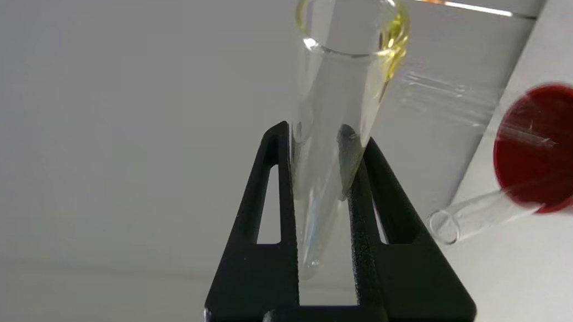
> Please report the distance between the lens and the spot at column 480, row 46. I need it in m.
I'd say 0.371 m.
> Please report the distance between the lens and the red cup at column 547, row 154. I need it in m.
I'd say 0.262 m.
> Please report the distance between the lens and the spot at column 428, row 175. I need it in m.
I'd say 0.455 m.
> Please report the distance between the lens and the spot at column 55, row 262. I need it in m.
I'd say 0.514 m.
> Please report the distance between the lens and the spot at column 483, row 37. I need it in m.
I'd say 0.366 m.
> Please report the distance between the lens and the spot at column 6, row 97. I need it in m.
I'd say 0.383 m.
